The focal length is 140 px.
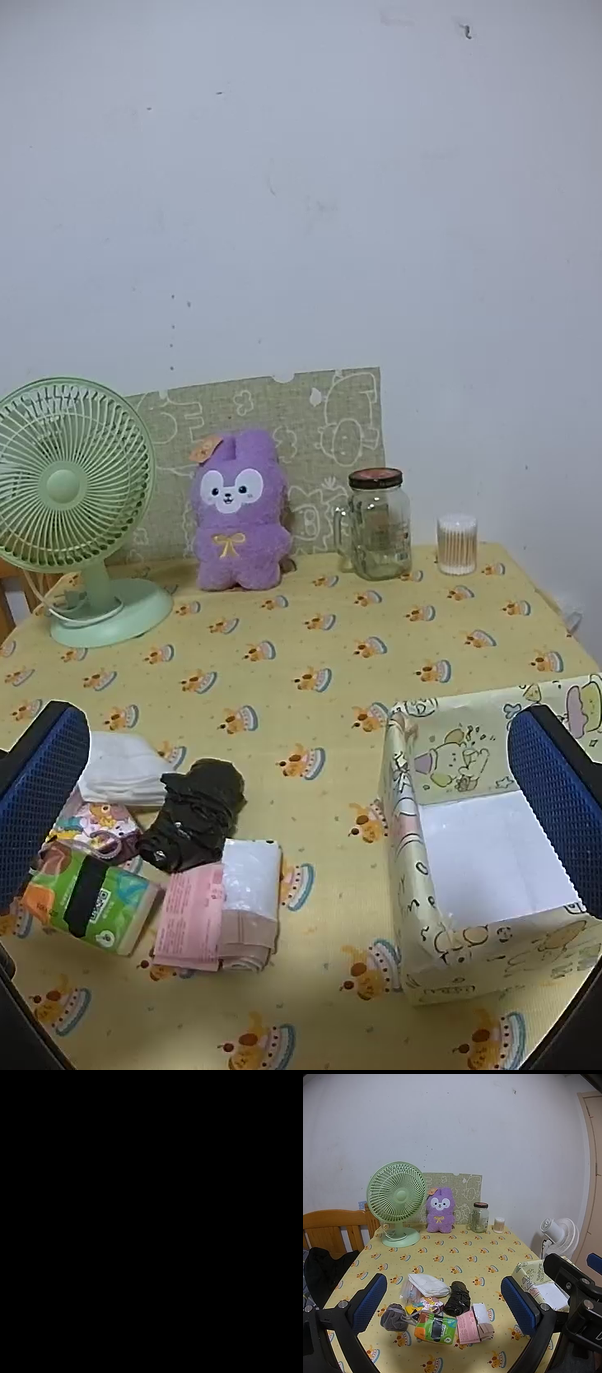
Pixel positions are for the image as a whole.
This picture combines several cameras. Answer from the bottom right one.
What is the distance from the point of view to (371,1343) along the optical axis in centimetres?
16.4

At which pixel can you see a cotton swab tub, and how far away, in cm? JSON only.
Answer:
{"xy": [499, 1225], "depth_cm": 69.4}

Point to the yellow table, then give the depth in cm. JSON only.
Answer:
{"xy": [465, 1251], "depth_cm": 52.6}

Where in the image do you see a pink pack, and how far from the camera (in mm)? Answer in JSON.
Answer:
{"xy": [467, 1327], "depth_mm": 224}

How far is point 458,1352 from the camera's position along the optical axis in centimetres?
17.7

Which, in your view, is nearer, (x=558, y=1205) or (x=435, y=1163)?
(x=435, y=1163)

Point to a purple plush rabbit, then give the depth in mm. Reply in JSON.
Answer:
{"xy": [440, 1212], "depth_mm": 650}

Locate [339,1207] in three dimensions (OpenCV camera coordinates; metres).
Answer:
(-0.671, -0.115, 0.647)

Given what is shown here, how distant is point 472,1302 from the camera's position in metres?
0.297

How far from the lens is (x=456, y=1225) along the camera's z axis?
77.6 centimetres

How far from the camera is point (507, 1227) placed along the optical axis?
792 mm

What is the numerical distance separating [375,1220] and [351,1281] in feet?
1.439

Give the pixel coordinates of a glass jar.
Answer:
(480,1218)

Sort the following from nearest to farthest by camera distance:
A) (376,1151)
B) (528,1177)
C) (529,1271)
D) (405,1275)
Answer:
(529,1271) < (405,1275) < (376,1151) < (528,1177)

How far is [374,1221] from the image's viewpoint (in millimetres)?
691

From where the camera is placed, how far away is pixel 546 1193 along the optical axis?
79.4cm

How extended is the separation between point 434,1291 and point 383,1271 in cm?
20.3

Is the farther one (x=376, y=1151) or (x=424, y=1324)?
(x=376, y=1151)

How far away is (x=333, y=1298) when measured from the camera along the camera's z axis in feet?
0.775

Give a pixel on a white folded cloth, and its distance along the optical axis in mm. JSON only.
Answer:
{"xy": [429, 1284], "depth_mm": 295}

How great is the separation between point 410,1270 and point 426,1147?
22.49 inches

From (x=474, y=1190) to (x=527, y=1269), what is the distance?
0.532 metres

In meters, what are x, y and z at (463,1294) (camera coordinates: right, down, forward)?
(0.025, 0.154, 0.281)
